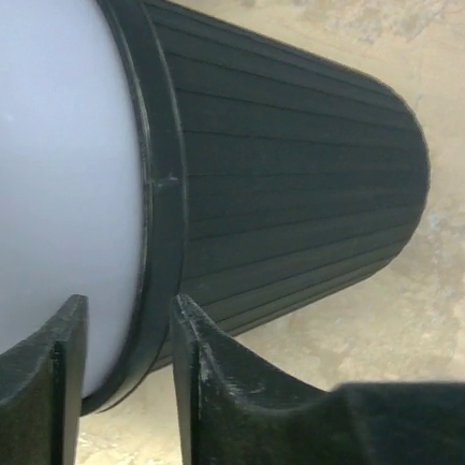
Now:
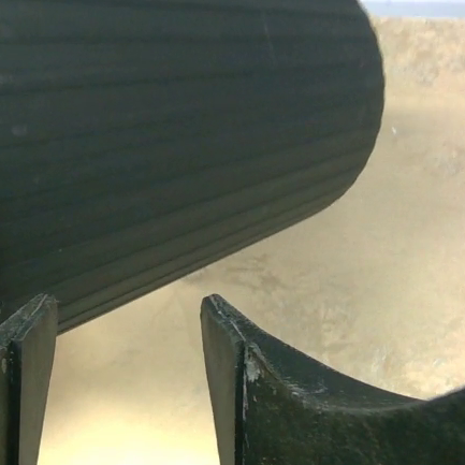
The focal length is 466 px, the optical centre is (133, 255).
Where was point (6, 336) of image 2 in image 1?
on the gripper
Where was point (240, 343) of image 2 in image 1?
on the gripper
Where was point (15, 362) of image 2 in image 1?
on the gripper
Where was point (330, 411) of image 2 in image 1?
on the gripper
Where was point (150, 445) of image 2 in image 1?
hidden
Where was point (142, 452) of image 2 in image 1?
hidden
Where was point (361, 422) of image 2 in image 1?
on the gripper
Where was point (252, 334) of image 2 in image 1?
on the gripper
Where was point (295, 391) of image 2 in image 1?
on the gripper
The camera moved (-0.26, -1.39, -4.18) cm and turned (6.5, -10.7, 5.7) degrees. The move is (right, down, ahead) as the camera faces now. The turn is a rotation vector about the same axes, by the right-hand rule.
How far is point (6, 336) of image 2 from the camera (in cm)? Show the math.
In image 1: it moves with the camera, so can't triangulate
Depth by eye ≈ 10.5 cm
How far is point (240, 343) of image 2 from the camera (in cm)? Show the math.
In image 1: it moves with the camera, so can't triangulate
Depth by eye ≈ 10.0 cm
